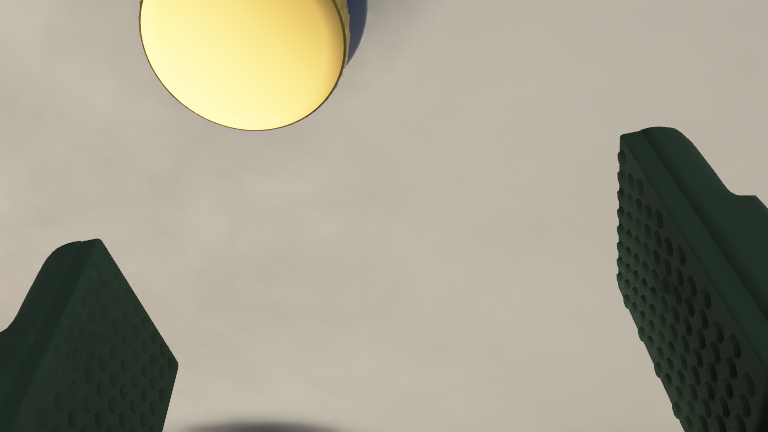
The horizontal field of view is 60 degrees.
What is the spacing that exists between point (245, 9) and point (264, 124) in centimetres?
4.1

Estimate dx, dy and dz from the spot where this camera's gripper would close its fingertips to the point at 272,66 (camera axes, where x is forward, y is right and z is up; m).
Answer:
(0.087, -0.034, 0.058)

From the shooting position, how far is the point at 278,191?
0.37m

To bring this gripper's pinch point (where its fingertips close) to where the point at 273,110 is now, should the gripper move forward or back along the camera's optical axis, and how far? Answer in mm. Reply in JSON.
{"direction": "forward", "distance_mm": 97}

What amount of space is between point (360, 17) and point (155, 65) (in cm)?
7.3

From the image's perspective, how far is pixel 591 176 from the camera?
366 millimetres

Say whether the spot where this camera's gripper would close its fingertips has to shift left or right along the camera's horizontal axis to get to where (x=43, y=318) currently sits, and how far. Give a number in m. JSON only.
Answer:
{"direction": "left", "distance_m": 0.053}

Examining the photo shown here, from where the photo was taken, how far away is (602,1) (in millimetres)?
306

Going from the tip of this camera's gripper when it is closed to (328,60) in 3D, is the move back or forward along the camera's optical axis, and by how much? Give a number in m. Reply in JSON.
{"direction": "forward", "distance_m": 0.086}

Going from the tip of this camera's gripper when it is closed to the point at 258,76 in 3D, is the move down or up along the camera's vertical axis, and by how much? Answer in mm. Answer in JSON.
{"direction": "up", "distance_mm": 55}

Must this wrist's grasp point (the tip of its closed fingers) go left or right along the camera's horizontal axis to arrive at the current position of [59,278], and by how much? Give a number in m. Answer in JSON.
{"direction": "left", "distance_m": 0.054}

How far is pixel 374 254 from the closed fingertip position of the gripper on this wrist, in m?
0.27

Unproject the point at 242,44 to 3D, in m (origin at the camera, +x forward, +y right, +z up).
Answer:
(0.214, -0.045, 0.055)

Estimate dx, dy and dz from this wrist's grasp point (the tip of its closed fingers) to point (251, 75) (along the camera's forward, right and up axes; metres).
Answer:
(0.089, -0.042, 0.055)

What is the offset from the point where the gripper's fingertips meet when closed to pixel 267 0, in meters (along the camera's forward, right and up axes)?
(0.074, -0.034, 0.075)

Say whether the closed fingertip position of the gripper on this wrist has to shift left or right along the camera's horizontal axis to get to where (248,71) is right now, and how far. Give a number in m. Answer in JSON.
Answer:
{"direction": "left", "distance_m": 0.042}

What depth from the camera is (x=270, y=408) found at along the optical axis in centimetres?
49.5

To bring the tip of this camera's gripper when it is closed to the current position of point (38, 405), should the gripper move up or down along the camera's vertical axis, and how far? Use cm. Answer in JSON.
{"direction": "down", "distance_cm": 1.9}

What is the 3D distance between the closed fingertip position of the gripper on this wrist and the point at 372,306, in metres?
0.30
